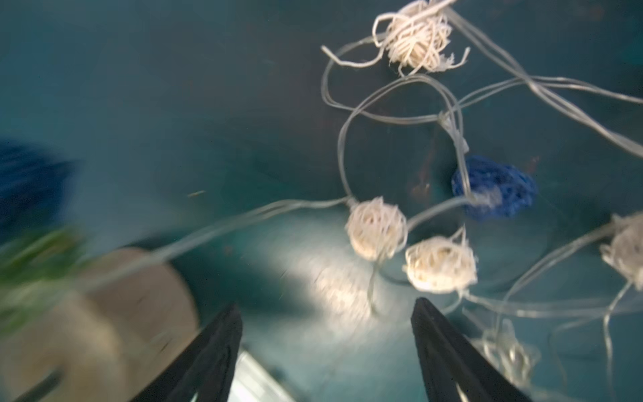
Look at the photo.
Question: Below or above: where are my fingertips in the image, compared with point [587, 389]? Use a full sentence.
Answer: In the image, the fingertips are above point [587, 389].

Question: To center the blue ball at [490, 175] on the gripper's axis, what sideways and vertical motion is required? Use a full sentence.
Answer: Depth aside, aligning with the blue ball at [490, 175] needs a move of 0.084m to the right and 0.041m up.

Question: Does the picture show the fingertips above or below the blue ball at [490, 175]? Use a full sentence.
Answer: In the picture, the fingertips are below the blue ball at [490, 175].

